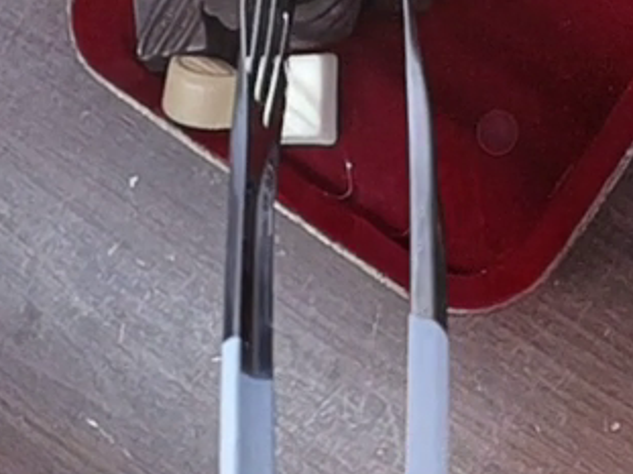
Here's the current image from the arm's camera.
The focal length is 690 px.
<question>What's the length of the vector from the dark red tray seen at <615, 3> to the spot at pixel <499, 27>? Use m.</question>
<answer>about 0.037 meters</answer>
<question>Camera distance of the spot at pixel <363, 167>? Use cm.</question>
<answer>about 20.3 centimeters</answer>
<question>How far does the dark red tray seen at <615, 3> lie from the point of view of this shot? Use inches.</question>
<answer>about 7.3 inches</answer>
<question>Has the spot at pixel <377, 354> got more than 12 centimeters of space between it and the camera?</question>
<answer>yes</answer>
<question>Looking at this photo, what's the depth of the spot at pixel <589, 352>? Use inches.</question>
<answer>about 7.8 inches</answer>
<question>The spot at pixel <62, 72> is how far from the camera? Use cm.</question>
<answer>about 22.1 centimeters</answer>
